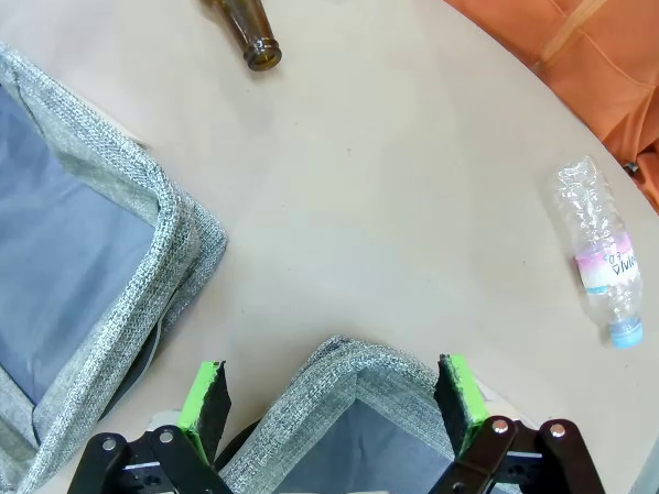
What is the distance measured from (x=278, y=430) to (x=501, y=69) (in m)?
0.354

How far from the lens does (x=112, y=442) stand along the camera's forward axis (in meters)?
0.083

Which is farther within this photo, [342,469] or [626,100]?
[626,100]

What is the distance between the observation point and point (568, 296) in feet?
0.983

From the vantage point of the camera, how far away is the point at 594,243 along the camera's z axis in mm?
310

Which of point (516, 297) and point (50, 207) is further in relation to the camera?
point (516, 297)

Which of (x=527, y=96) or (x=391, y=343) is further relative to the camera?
(x=527, y=96)

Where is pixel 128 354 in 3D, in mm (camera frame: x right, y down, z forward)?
(-98, 53, 172)

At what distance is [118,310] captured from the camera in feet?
0.488

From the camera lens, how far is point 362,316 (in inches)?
10.58

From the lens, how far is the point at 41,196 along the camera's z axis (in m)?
0.239

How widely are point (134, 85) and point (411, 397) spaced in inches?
12.23

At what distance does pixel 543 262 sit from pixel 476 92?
158 mm

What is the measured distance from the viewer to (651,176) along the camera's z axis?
0.338 meters

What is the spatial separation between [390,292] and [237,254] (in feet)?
0.357

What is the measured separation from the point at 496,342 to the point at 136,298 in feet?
0.828

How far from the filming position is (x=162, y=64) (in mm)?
276

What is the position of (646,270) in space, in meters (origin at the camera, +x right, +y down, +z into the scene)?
(0.333, 0.023, 0.322)

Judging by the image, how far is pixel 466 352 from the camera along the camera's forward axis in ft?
0.907

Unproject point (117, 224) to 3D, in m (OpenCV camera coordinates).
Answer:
(-0.144, -0.015, 0.244)

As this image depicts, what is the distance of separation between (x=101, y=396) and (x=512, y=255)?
0.983 feet
